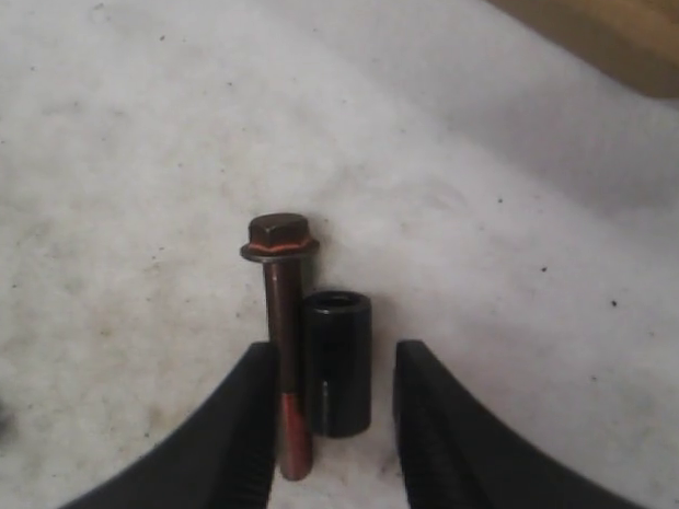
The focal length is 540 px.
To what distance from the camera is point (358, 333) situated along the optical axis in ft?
0.44

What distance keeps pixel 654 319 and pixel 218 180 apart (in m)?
0.12

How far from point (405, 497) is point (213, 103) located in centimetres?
12.3

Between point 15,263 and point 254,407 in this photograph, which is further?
point 15,263

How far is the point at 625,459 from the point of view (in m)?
0.14

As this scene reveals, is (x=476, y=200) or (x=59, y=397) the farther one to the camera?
(x=59, y=397)

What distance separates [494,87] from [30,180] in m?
0.13

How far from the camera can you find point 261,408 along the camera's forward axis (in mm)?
93

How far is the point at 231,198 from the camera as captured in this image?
148mm

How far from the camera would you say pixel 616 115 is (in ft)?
0.42

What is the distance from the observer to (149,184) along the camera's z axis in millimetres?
151

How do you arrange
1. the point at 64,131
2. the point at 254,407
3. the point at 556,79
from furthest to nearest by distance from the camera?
1. the point at 64,131
2. the point at 556,79
3. the point at 254,407

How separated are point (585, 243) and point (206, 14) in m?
0.11

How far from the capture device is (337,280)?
0.15m

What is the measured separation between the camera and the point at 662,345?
13.7cm

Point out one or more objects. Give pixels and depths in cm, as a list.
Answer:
- black sleeve [338, 363]: 13.5 cm

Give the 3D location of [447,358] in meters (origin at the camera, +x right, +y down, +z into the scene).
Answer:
(0.029, 0.028, 0.147)

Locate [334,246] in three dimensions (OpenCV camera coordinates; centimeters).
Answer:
(-0.1, -0.2, 14.6)
